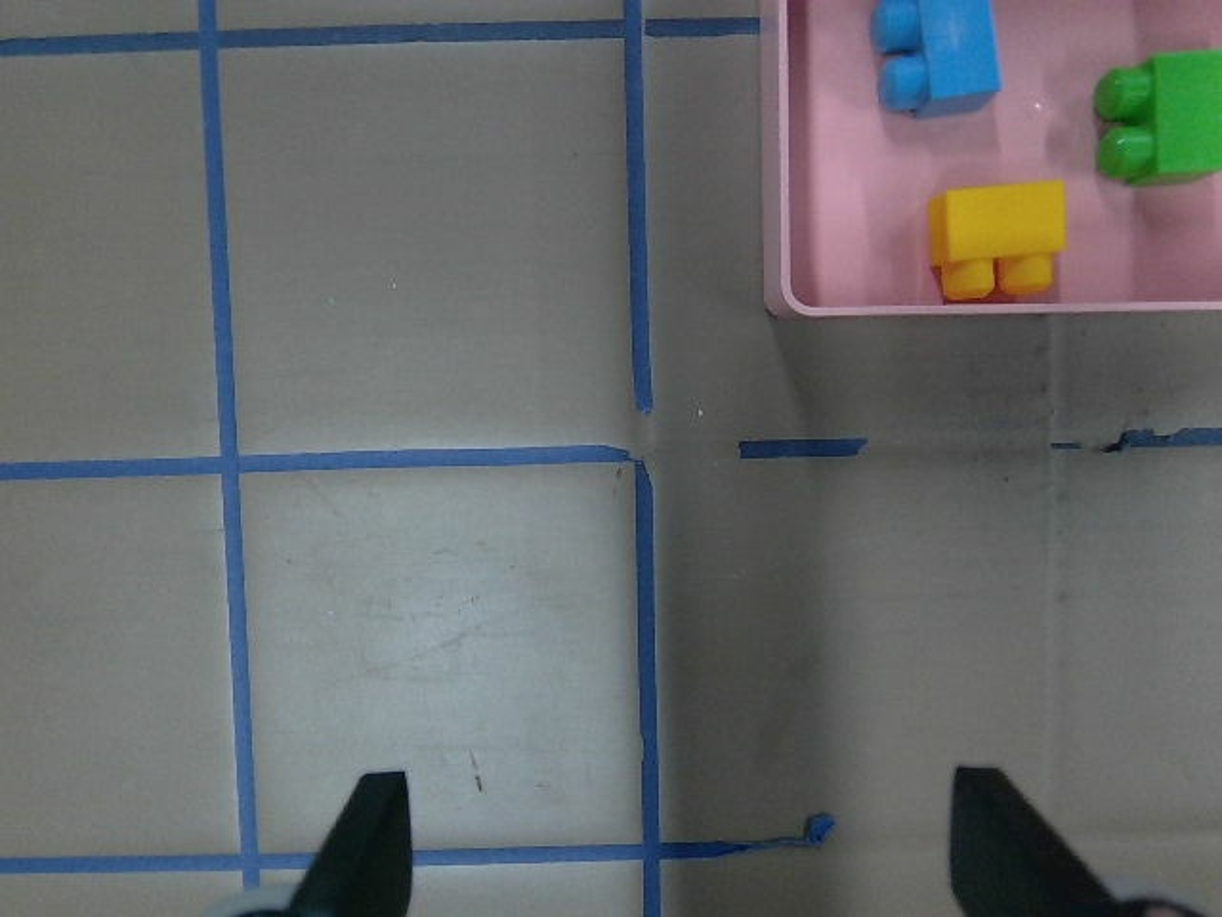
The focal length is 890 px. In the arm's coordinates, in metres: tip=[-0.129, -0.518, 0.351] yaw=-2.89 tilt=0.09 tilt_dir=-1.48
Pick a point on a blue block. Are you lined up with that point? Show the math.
Blue block: at (944, 67)
Spot straight below the gripper: (634, 548)
Gap right in the picture ~ 0.168 m
Gap up in the picture ~ 0.254 m
Picture right, in the arm's axes = (cos(yaw), sin(yaw)) = (cos(-2.89), sin(-2.89)) = (-0.969, -0.249)
Picture up, in the arm's axes = (-sin(yaw), cos(yaw)) = (0.249, -0.969)
Move = gap right * picture right + gap up * picture up = 0.168 * (-0.969, -0.249) + 0.254 * (0.249, -0.969) = (-0.100, -0.288) m
New position = tip + move = (-0.129, -0.518) + (-0.100, -0.288) = (-0.229, -0.806) m
Length of the move = sqrt((-0.100)**2 + (-0.288)**2) = 0.305 m
Lined up (within 0.02 m)? 0.305 >= 0.02, so no
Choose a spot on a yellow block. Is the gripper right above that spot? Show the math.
Yellow block: at (1012, 224)
Spot straight below the gripper: (634, 548)
Gap right in the picture ~ 0.203 m
Gap up in the picture ~ 0.172 m
Picture right, in the arm's axes = (cos(yaw), sin(yaw)) = (cos(-2.89), sin(-2.89)) = (-0.969, -0.249)
Picture up, in the arm's axes = (-sin(yaw), cos(yaw)) = (0.249, -0.969)
Move = gap right * picture right + gap up * picture up = 0.203 * (-0.969, -0.249) + 0.172 * (0.249, -0.969) = (-0.154, -0.217) m
New position = tip + move = (-0.129, -0.518) + (-0.154, -0.217) = (-0.283, -0.735) m
Length of the move = sqrt((-0.154)**2 + (-0.217)**2) = 0.266 m
Lined up (within 0.02 m)? 0.266 >= 0.02, so no
